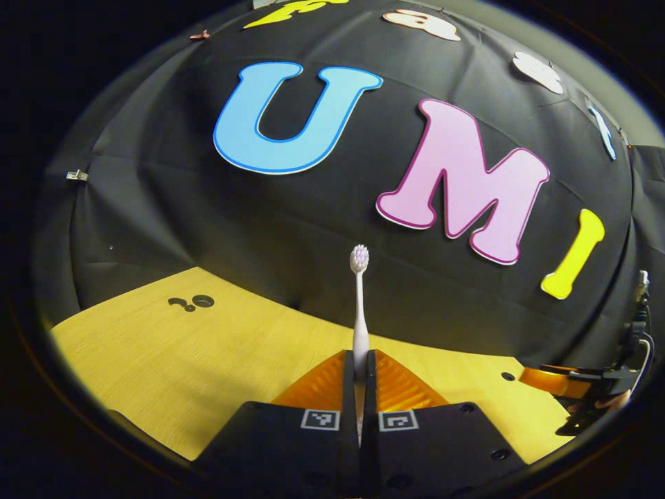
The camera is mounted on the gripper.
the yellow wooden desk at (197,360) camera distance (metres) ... 0.271
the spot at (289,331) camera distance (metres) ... 0.457
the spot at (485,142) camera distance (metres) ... 0.313
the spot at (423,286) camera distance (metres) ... 0.441
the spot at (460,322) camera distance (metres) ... 0.458
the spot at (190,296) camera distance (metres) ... 0.437
